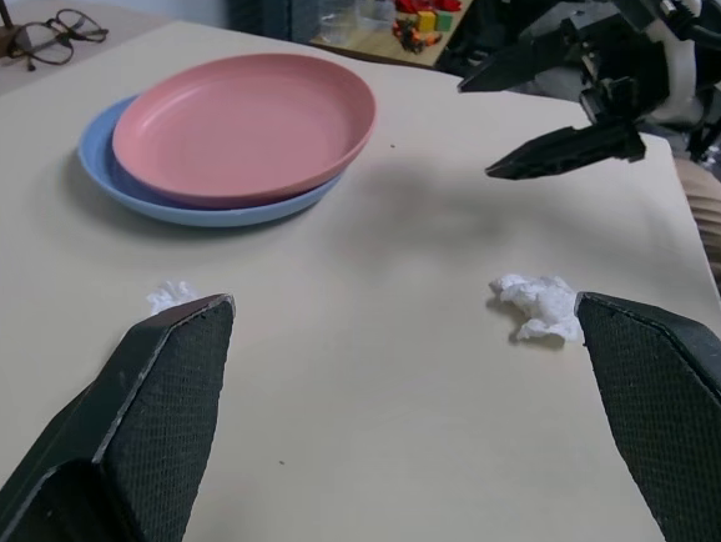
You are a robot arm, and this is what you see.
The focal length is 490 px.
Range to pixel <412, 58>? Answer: The distance from the camera to pixel <412, 58> is 120.0 cm.
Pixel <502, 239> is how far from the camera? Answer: The distance from the camera to pixel <502, 239> is 34.5 cm.
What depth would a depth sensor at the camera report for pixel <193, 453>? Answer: Along the camera's viewing axis, pixel <193, 453> is 7.9 cm out.
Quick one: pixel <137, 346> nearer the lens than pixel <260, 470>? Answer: Yes
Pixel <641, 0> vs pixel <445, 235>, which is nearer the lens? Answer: Comparing pixel <641, 0> with pixel <445, 235>, the nearer to the camera is pixel <641, 0>.
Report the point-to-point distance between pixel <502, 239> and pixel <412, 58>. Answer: The real-world distance between pixel <502, 239> and pixel <412, 58> is approximately 99.1 cm.
